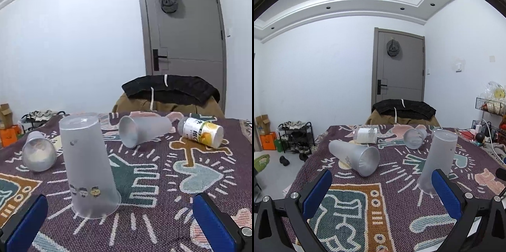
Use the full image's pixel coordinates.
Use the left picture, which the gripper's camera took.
**Tell me how wide the tall frosted cup at (89, 168) is. (in cm) Roughly is fine. Answer in a sentence.**
The true width of the tall frosted cup at (89, 168) is 6 cm.

**the yellow-labelled can at (201, 131) or the patterned cloth at (173, 221) nearer to camera
Answer in a sentence.**
Between the yellow-labelled can at (201, 131) and the patterned cloth at (173, 221), the one closer to the camera is the patterned cloth.

**How far off is the tall frosted cup at (89, 168) from whoever took this picture in cm? Roughly is fine. Answer in a sentence.**
Relative to the camera, the tall frosted cup at (89, 168) sits at a depth of 23 cm.

